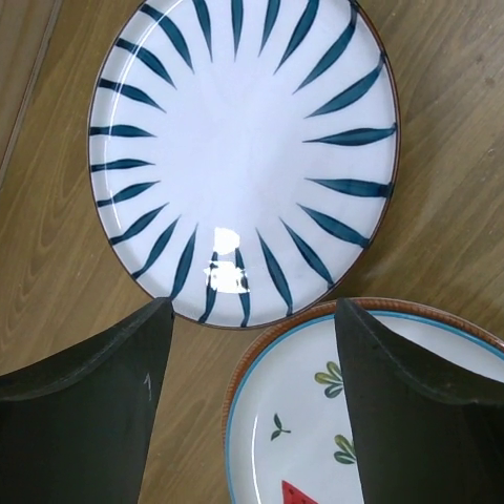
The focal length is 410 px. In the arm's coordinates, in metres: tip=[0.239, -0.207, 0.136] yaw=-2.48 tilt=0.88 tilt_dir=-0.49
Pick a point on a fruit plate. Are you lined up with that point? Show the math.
Fruit plate: pixel (299, 420)
Where the gripper would land if lowered vertically: (320, 280)
Error right in the image ≈ -0.021 m
Error up in the image ≈ -0.092 m
Image right, in the arm's axes = (cos(yaw), sin(yaw)) = (cos(-2.48), sin(-2.48)) = (-0.789, -0.614)
Image up, in the arm's axes = (-sin(yaw), cos(yaw)) = (0.614, -0.789)
Move = error right × image right + error up × image up = -0.021 × (-0.789, -0.614) + (-0.092) × (0.614, -0.789) = (-0.040, 0.085) m
Target = tip + move = (0.239, -0.207) + (-0.040, 0.085) = (0.199, -0.122) m
Distance to move = √((-0.040)² + 0.085²) = 0.094 m
Lined up (within 0.02 m)? 0.094 ≥ 0.02, so no
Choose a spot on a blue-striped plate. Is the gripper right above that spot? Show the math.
Blue-striped plate: pixel (242, 147)
Where the gripper would land if lowered vertically: (320, 280)
Error right in the image ≈ -0.051 m
Error up in the image ≈ 0.073 m
Image right, in the arm's axes = (cos(yaw), sin(yaw)) = (cos(-2.48), sin(-2.48)) = (-0.789, -0.614)
Image up, in the arm's axes = (-sin(yaw), cos(yaw)) = (0.614, -0.789)
Move = error right × image right + error up × image up = -0.051 × (-0.789, -0.614) + 0.073 × (0.614, -0.789) = (0.085, -0.026) m
Target = tip + move = (0.239, -0.207) + (0.085, -0.026) = (0.324, -0.233) m
Distance to move = √(0.085² + (-0.026)²) = 0.089 m
Lined up (within 0.02 m)? 0.089 ≥ 0.02, so no
